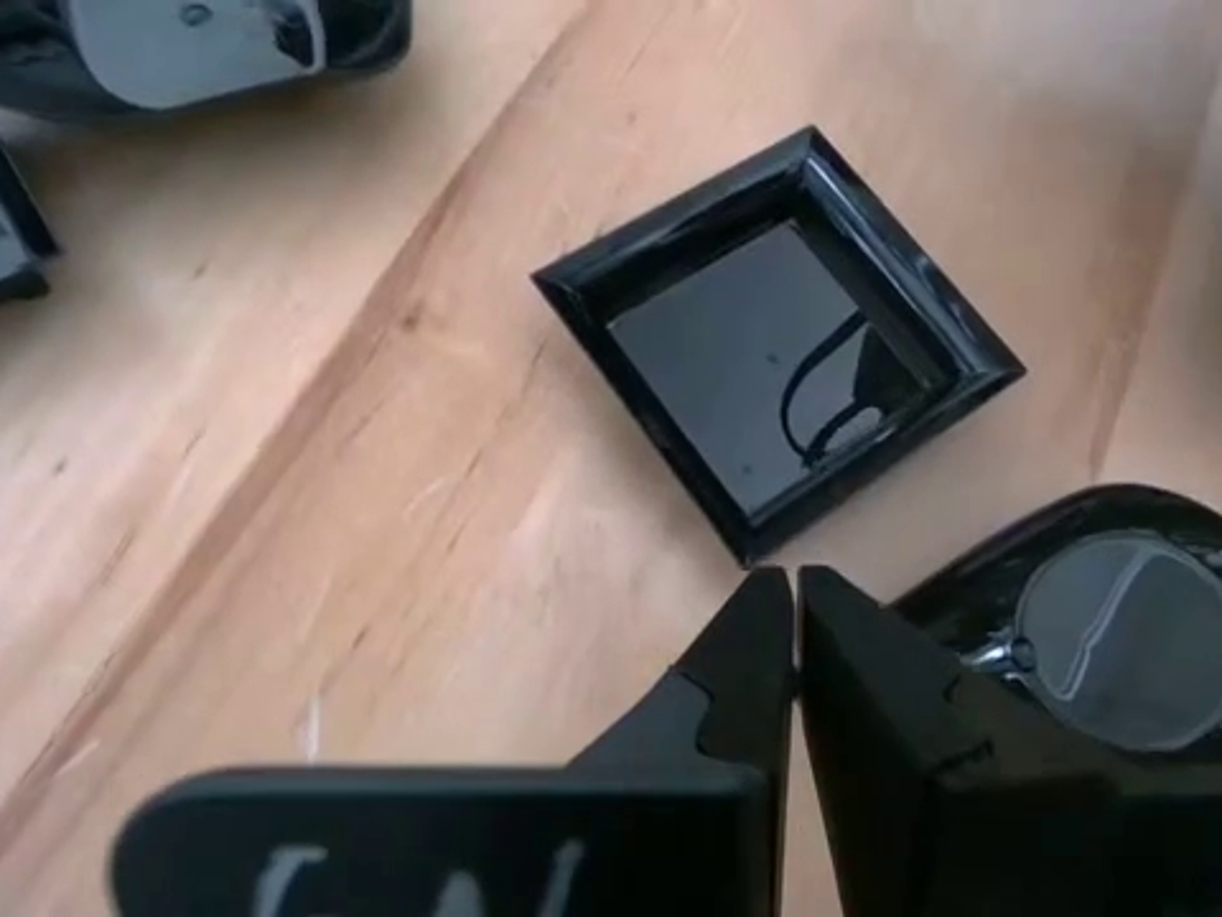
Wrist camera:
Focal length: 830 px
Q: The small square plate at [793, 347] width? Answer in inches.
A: About 2.4in across.
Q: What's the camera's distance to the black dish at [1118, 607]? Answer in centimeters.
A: The depth is 14.0cm.
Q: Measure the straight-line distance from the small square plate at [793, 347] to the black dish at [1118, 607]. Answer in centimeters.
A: Roughly 7.3cm.
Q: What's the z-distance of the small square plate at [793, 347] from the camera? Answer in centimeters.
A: Roughly 15.5cm.
